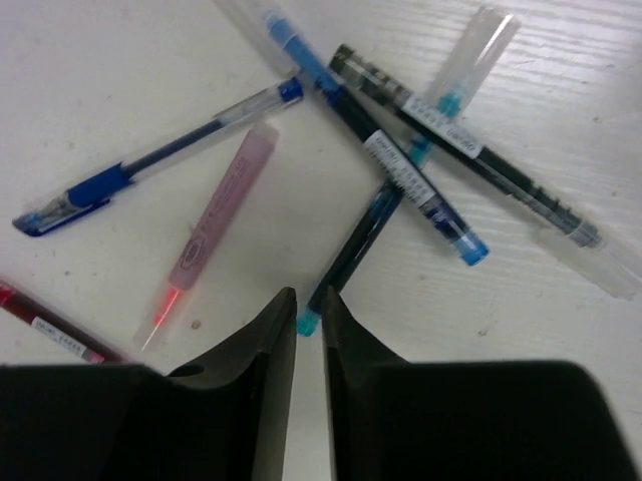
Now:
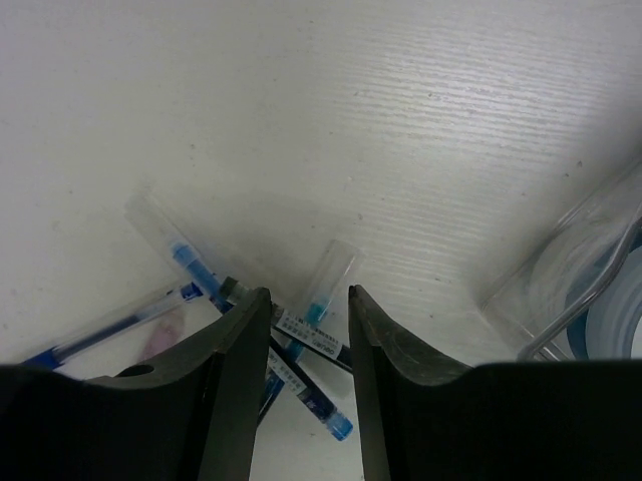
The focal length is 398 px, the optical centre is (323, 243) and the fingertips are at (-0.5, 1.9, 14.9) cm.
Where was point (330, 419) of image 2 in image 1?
[460, 239]
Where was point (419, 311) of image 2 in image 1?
[579, 112]
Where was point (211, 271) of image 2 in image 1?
[316, 48]
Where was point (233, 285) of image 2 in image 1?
[346, 56]
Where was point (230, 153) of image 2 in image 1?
out of view
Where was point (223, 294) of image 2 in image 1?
[333, 69]
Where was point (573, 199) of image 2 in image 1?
out of view
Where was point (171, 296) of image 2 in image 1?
[264, 95]
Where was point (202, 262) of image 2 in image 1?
[304, 37]
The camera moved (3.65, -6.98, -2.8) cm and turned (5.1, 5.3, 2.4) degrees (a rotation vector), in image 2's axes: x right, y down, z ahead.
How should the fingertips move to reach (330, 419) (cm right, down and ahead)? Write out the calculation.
Same point in image 1: (460, 239)
Lens distortion: small
Corrected for the turn = (460, 239) rotated by (-5.1, -5.3, -2.4) degrees = (421, 269)
Shift in y = 269 − 419 = -150 px
Pixels from centre = 269 − 243 = 26 px
Depth = (focal length × move down − pixels from centre × move ahead) / shift = (398 × (-6.98) − 26 × (-2.8)) / (-150) = (-2778.04 − (-72.8)) / (-150) = -2705.24 / (-150) = 18.0 cm
Right of the camera = (x − centre x) × depth / focal length = (330 − 323) × 18.0 / 398 = 0.3 cm
Down from the camera = (y − centre y) × depth / focal length = (419 − 243) × 18.0 / 398 = 8.0 cm
From the fingertips = (right, down, depth) − fingertips = (0.3, 8.0, 18.0) − (-0.5, 1.9, 14.9) = (0.8, 6.1, 3.1) cm
If I closed now, would that point be between the fingertips? no
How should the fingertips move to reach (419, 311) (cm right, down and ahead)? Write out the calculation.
Same point in image 1: (579, 112)
Lens distortion: small
Corrected for the turn = (579, 112) rotated by (-5.1, -5.3, -2.4) degrees = (520, 147)
Shift in y = 147 − 311 = -164 px
Pixels from centre = 147 − 243 = -96 px
Depth = (focal length × move down − pixels from centre × move ahead) / shift = (398 × (-6.98) − (-96) × (-2.8)) / (-164) = (-2778.04 − 268.8) / (-164) = -3046.84 / (-164) = 18.6 cm
Right of the camera = (x − centre x) × depth / focal length = (419 − 323) × 18.6 / 398 = 4.5 cm
Down from the camera = (y − centre y) × depth / focal length = (311 − 243) × 18.6 / 398 = 3.2 cm
From the fingertips = (right, down, depth) − fingertips = (4.5, 3.2, 18.6) − (-0.5, 1.9, 14.9) = (5.0, 1.3, 3.7) cm
If I closed now, would that point be between the fingertips? no
